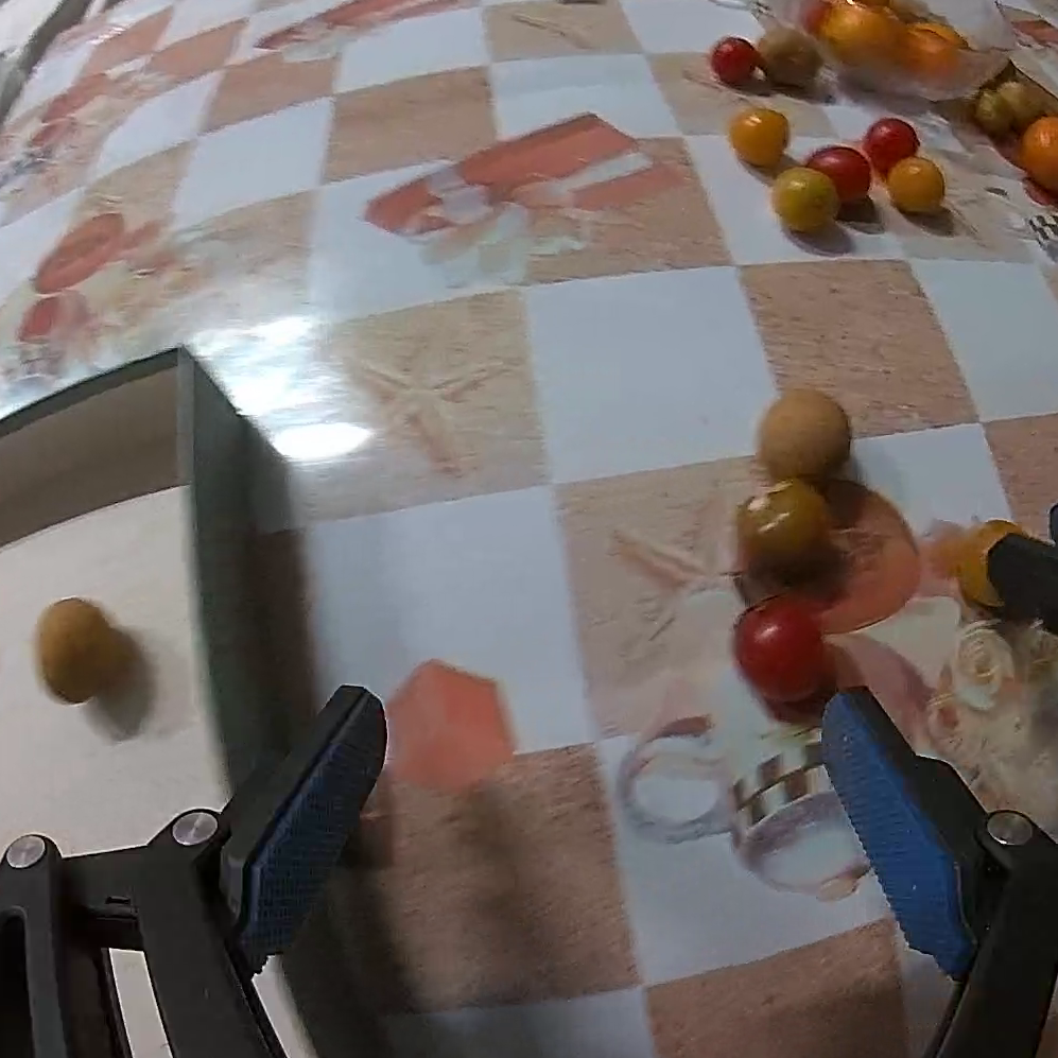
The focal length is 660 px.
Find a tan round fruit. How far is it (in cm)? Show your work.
Location: (807, 431)
Edges: (804, 387), (804, 479)
Size in pixels = 479 - 387 = 92 px
Actual size ≈ 2.3 cm
Distance = focal length · actual size / size in pixels = 660 · 2.3 / 92 = 16.5 cm
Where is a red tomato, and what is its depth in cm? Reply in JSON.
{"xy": [842, 162], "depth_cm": 18.6}
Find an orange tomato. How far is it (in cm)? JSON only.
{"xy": [1054, 143], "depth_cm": 19.7}
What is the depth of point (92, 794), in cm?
12.6
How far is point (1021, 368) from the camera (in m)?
0.185
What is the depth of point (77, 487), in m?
0.155
